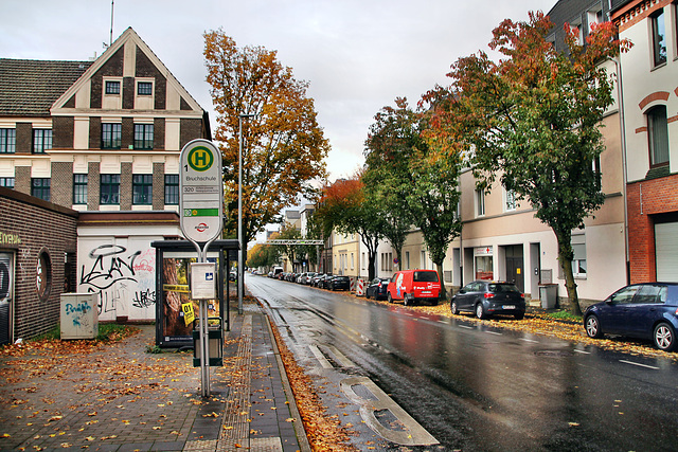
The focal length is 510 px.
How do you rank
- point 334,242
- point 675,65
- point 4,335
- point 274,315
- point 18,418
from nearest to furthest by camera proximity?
1. point 18,418
2. point 4,335
3. point 675,65
4. point 274,315
5. point 334,242

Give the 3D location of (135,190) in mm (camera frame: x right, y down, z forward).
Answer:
(-11758, -2077, 29391)

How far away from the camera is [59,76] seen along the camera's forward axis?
3356 cm

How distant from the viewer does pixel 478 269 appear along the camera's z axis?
30812 millimetres

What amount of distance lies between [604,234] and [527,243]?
5712mm

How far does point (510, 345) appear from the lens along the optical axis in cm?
1236

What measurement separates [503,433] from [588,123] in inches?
569

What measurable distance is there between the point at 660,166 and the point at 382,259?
33.4 m

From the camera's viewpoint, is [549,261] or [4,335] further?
[549,261]

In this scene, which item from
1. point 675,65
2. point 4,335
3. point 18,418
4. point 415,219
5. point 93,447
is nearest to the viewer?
point 93,447

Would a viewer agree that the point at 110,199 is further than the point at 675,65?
Yes

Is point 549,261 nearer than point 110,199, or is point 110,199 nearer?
point 549,261

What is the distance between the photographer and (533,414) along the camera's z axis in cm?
641

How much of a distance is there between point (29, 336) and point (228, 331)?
16.8ft

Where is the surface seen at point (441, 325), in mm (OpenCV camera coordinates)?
(3460, 3370, 17250)

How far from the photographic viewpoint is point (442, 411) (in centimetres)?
661

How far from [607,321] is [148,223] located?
1438 cm

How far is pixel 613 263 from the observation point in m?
19.1

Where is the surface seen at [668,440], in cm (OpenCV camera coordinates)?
(341, 222, 527)

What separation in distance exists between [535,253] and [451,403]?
20.0 metres

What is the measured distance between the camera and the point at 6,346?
11375 mm

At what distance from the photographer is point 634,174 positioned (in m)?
18.0

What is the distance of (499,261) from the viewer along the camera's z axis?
2814cm
